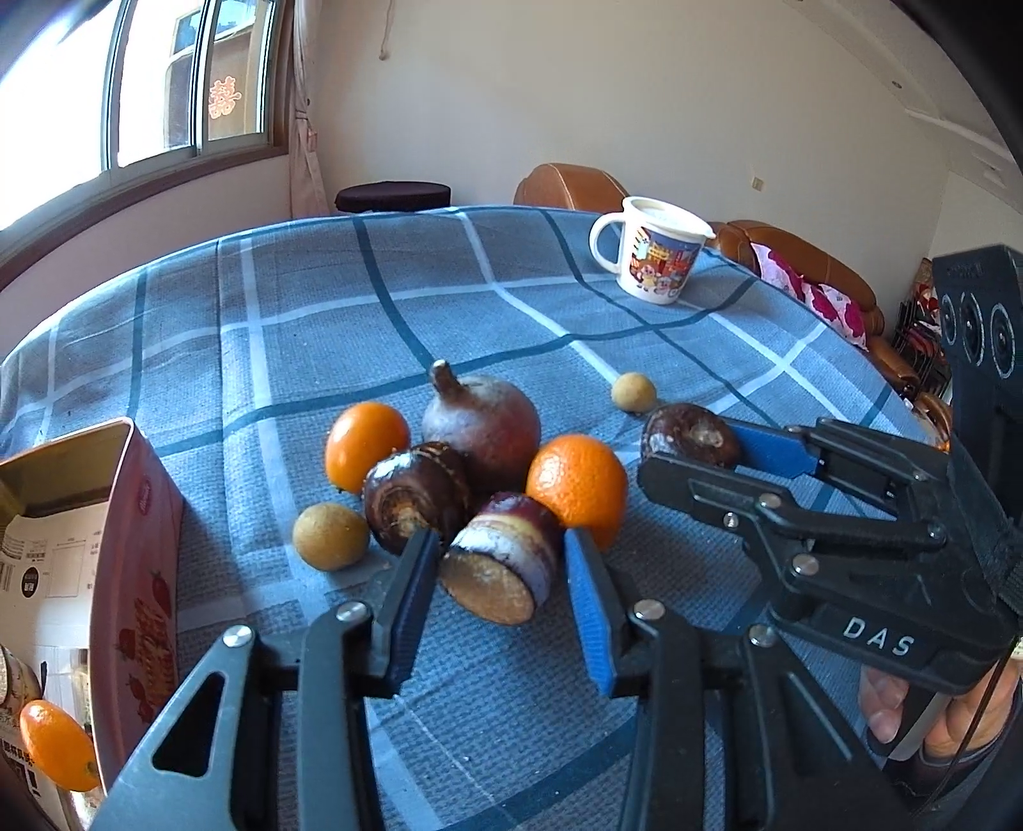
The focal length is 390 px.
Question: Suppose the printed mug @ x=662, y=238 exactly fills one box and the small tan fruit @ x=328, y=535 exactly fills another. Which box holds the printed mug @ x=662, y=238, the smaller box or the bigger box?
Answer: the bigger box

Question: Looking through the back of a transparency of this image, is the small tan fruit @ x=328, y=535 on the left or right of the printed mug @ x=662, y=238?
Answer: right

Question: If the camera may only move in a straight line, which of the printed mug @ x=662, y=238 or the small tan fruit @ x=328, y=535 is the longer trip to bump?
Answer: the printed mug

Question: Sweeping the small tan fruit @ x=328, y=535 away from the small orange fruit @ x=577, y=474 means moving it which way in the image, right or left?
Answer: left

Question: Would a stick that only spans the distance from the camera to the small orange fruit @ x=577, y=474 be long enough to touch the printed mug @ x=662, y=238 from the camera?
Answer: no

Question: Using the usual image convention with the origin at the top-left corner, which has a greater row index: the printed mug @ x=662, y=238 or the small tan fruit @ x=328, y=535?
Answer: the small tan fruit

